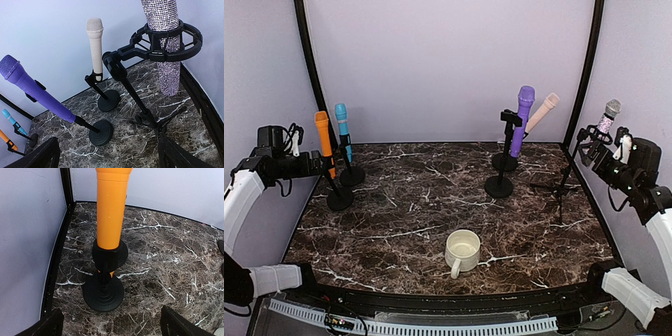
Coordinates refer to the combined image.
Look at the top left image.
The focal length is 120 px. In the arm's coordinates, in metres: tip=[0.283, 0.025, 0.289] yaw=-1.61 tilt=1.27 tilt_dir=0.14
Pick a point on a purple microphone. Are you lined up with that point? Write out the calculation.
Purple microphone: pixel (35, 91)
Spot straight below the gripper: (160, 163)
Gap right in the image: about -0.169 m
Gap up in the image: about 0.115 m
Image right, in the arm's axes = (cos(yaw), sin(yaw)) = (cos(-1.61), sin(-1.61)) = (-0.039, -0.999)
Image up, in the arm's axes = (-sin(yaw), cos(yaw)) = (0.999, -0.039)
Move = gap right * image right + gap up * image up = -0.169 * (-0.039, -0.999) + 0.115 * (0.999, -0.039) = (0.121, 0.164) m
Target = tip + move = (0.283, 0.025) + (0.121, 0.164) = (0.404, 0.189) m
Length of the move = sqrt(0.121^2 + 0.164^2) = 0.204 m
Lined up (within 0.02 m)? 0.204 >= 0.02, so no
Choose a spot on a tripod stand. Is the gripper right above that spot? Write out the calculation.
Tripod stand: pixel (148, 120)
Spot straight below the gripper: (160, 163)
Gap right in the image: about 0.010 m (measured parallel to the ground, though from here the point appears left of the landing spot)
Gap up in the image: about 0.088 m
Image right, in the arm's axes = (cos(yaw), sin(yaw)) = (cos(-1.61), sin(-1.61)) = (-0.039, -0.999)
Image up, in the arm's axes = (-sin(yaw), cos(yaw)) = (0.999, -0.039)
Move = gap right * image right + gap up * image up = 0.010 * (-0.039, -0.999) + 0.088 * (0.999, -0.039) = (0.088, -0.013) m
Target = tip + move = (0.283, 0.025) + (0.088, -0.013) = (0.371, 0.012) m
Length of the move = sqrt(0.088^2 + (-0.013)^2) = 0.089 m
Lined up (within 0.02 m)? 0.089 >= 0.02, so no
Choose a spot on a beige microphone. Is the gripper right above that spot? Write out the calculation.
Beige microphone: pixel (95, 49)
Spot straight below the gripper: (160, 163)
Gap right in the image: about -0.067 m
Gap up in the image: about 0.282 m
Image right, in the arm's axes = (cos(yaw), sin(yaw)) = (cos(-1.61), sin(-1.61)) = (-0.039, -0.999)
Image up, in the arm's axes = (-sin(yaw), cos(yaw)) = (0.999, -0.039)
Move = gap right * image right + gap up * image up = -0.067 * (-0.039, -0.999) + 0.282 * (0.999, -0.039) = (0.284, 0.056) m
Target = tip + move = (0.283, 0.025) + (0.284, 0.056) = (0.567, 0.081) m
Length of the move = sqrt(0.284^2 + 0.056^2) = 0.289 m
Lined up (within 0.02 m)? 0.289 >= 0.02, so no
